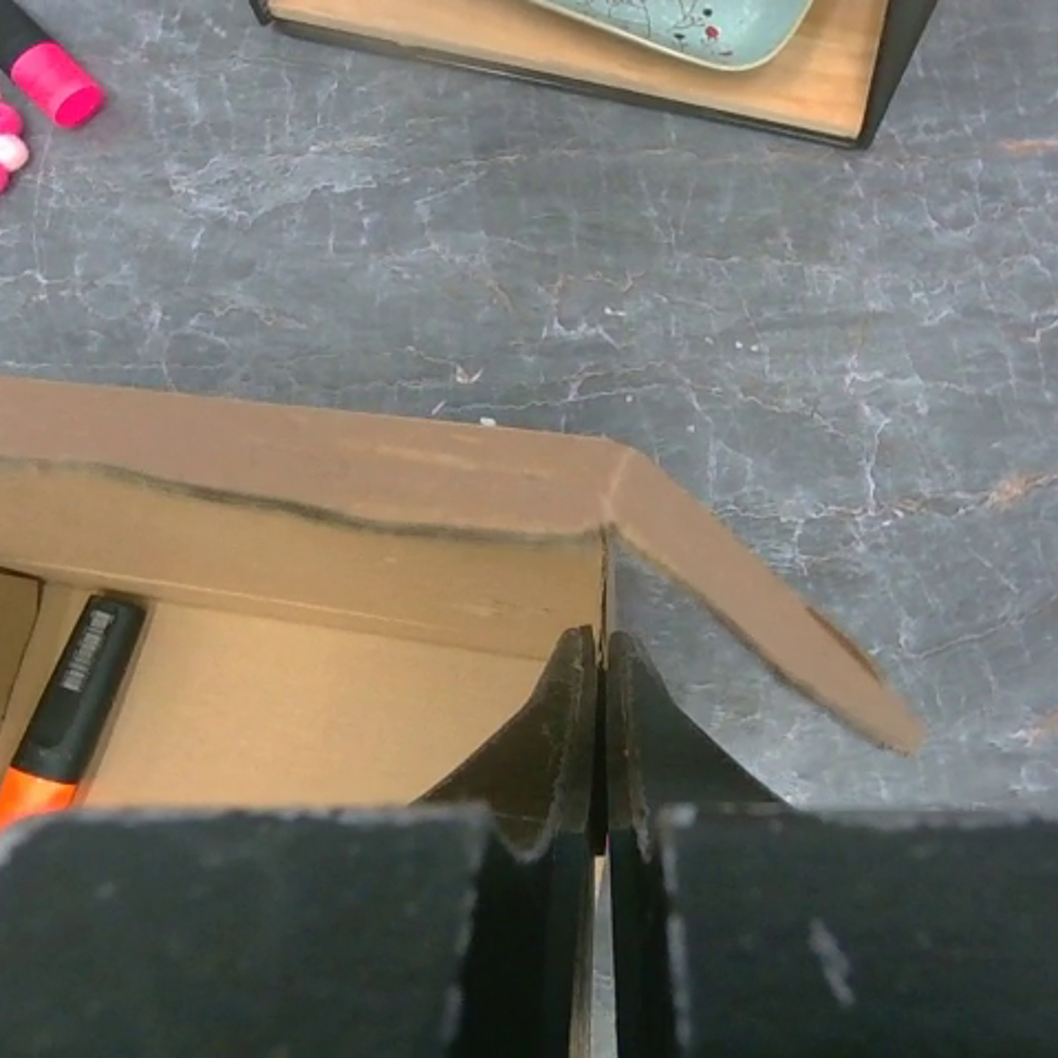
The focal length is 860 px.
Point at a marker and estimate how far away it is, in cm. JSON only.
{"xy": [42, 776], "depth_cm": 32.6}
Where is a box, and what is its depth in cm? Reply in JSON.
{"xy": [366, 684], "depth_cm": 35.4}
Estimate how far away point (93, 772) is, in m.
0.34
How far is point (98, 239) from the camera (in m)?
0.40
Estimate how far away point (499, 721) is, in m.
0.35
